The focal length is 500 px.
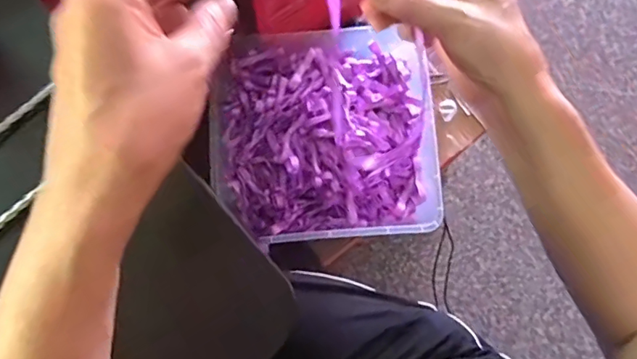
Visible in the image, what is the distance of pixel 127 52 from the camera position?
199 millimetres

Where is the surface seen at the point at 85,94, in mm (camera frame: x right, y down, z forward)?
(-93, -34, 199)

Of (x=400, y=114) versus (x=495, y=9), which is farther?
(x=400, y=114)

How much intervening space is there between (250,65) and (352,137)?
18.6 cm

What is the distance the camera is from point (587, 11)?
47.18 inches

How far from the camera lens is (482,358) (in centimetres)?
50.8

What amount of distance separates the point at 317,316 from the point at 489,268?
0.657 meters

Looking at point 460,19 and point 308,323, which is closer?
point 460,19

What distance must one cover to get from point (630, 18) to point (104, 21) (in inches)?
52.95

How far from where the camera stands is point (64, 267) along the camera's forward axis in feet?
0.630

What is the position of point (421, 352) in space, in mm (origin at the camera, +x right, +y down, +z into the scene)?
(107, 178, 512)

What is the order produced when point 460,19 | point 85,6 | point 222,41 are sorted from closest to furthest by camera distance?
point 85,6 → point 222,41 → point 460,19

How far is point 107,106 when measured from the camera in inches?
7.68

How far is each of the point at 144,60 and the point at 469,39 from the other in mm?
205

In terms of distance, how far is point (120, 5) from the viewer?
0.649 ft

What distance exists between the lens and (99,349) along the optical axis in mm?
227

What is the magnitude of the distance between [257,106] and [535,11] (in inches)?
33.28

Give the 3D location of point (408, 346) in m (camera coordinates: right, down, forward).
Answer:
(0.094, 0.173, 0.515)

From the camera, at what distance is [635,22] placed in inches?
47.04

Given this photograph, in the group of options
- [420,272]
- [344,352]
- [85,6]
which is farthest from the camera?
[420,272]

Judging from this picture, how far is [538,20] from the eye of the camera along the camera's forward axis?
1.185 metres

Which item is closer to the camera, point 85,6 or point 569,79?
point 85,6

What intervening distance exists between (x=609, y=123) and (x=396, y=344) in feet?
2.939
